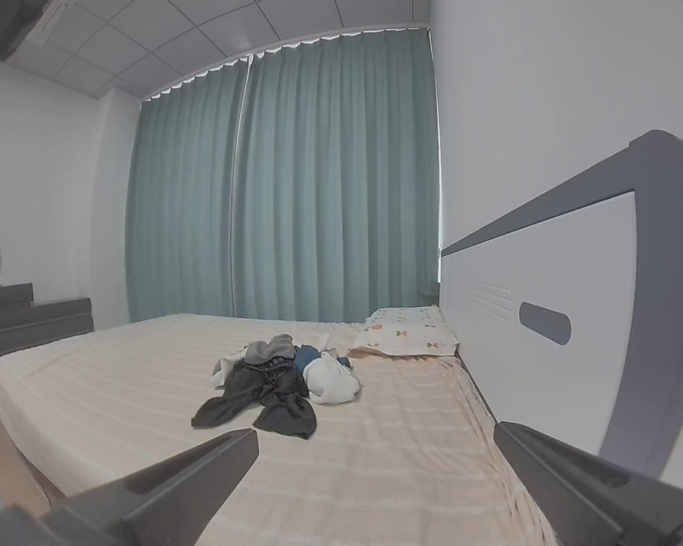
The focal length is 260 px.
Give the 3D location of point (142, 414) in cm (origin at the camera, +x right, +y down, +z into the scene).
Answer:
(-51.2, 33.7, 51.1)

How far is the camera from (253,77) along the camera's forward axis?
7.078 feet

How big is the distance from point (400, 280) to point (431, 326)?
92.5 centimetres

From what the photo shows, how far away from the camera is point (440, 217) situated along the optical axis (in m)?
1.771

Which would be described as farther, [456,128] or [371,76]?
[371,76]

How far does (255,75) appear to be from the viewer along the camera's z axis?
2151 millimetres

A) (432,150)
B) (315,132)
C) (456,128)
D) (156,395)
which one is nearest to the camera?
(156,395)

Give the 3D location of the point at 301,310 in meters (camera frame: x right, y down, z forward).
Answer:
(-0.322, 0.294, 2.070)

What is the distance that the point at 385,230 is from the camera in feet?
6.263

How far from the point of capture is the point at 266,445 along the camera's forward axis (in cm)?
44.2

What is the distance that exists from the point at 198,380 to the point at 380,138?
1945 mm

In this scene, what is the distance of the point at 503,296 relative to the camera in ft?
1.529

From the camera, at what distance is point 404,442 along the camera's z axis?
1.447 ft

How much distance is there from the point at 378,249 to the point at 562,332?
5.556 ft

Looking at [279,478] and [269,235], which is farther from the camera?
[269,235]

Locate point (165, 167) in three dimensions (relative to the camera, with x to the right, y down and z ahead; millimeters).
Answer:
(-1866, -1138, 2424)

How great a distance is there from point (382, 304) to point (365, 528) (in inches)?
67.46

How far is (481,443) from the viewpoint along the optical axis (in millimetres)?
399

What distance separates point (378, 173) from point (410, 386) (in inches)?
64.16

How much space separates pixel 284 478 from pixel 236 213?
2186 mm

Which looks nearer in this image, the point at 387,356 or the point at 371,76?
the point at 387,356

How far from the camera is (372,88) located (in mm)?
1894

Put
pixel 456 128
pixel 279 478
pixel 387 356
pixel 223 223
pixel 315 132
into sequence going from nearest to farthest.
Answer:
pixel 279 478 < pixel 387 356 < pixel 456 128 < pixel 315 132 < pixel 223 223
